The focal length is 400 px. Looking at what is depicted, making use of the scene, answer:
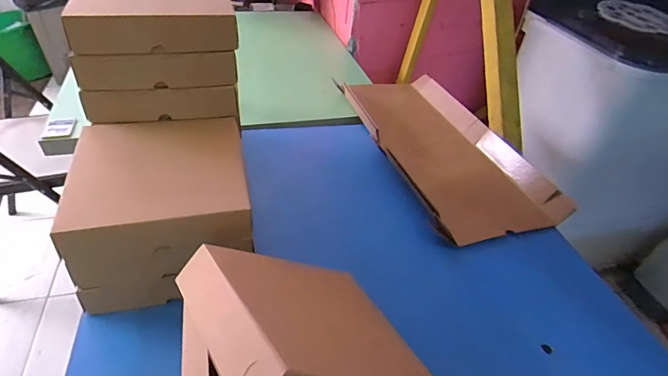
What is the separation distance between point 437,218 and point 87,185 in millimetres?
531

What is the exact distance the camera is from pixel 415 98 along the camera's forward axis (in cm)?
110.9

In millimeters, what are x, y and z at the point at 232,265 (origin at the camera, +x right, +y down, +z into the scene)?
(-121, 92, 476)

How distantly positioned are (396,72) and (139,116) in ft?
3.245

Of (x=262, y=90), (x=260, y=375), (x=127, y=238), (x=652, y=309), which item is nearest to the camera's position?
(x=260, y=375)

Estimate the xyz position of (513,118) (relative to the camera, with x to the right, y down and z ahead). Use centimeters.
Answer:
(39.7, -15.5, 88.8)

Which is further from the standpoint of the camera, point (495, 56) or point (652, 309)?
point (652, 309)

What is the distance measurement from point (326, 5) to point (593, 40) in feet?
3.097

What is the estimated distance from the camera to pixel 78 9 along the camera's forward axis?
536 millimetres

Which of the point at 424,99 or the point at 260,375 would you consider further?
the point at 424,99

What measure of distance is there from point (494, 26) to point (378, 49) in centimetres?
49.4

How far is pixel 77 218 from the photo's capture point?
0.471 metres

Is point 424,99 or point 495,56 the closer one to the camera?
point 495,56

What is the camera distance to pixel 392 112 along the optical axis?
102.4 cm

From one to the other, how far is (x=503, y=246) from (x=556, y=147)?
2.001ft

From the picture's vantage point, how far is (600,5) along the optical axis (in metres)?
1.078

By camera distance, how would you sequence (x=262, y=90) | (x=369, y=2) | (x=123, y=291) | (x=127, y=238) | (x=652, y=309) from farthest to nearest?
(x=652, y=309)
(x=369, y=2)
(x=262, y=90)
(x=123, y=291)
(x=127, y=238)

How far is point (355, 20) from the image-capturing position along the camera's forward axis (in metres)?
1.272

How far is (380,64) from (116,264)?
1101 millimetres

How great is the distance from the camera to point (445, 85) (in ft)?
3.948

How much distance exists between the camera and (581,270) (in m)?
0.656

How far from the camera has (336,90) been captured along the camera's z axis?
1036 mm

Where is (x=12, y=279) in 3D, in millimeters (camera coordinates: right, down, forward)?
(-1178, 335, 1467)
